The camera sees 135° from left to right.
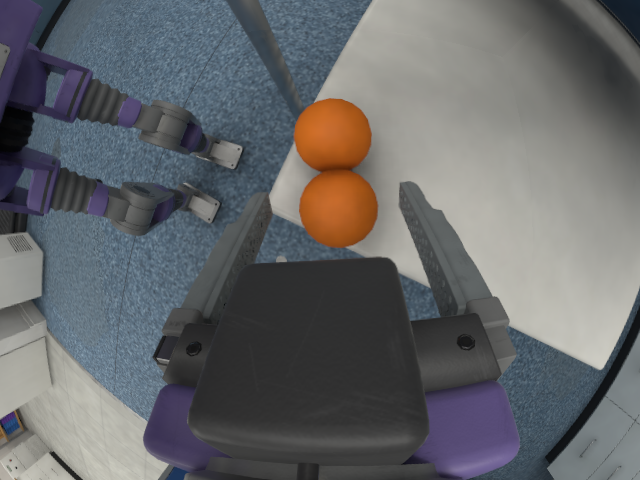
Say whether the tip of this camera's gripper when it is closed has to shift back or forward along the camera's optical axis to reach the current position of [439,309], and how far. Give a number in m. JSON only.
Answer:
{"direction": "back", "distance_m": 0.074}

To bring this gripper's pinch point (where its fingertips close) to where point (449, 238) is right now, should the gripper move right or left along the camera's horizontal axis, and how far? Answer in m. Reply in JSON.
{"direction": "right", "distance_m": 0.045}

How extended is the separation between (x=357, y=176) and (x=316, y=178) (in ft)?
0.10

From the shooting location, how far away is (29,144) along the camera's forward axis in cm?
100.4

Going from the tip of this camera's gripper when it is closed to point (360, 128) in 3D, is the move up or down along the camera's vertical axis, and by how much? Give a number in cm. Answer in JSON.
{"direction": "up", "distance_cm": 5.3}

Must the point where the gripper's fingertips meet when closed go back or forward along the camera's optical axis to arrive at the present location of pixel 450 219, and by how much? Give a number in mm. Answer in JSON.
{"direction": "forward", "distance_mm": 64}

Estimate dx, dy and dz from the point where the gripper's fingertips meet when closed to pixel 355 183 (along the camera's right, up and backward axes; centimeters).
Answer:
(1.6, 1.3, -1.8)

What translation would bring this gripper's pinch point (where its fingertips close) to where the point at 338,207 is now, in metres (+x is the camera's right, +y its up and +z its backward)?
(0.003, -0.005, -0.012)

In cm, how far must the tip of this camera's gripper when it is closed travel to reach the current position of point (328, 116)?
5.9

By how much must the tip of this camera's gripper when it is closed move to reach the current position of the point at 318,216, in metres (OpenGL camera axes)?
(-0.010, -0.010, -0.017)

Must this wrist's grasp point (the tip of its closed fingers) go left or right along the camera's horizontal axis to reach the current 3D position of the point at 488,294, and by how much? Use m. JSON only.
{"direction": "right", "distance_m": 0.047}

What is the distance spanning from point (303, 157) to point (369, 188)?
0.06 meters

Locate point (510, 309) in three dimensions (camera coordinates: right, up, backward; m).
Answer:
(0.202, -0.074, -0.232)

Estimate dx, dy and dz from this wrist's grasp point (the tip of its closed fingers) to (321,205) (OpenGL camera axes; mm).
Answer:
(-8, -3, -15)

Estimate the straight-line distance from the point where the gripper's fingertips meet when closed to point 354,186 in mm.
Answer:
24

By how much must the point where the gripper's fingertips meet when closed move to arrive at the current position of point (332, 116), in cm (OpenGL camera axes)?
(0.0, 5.9, -0.7)

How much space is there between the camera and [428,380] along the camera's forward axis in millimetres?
48

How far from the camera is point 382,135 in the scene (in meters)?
0.23

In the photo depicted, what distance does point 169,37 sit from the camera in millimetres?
855

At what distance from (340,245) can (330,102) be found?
105mm
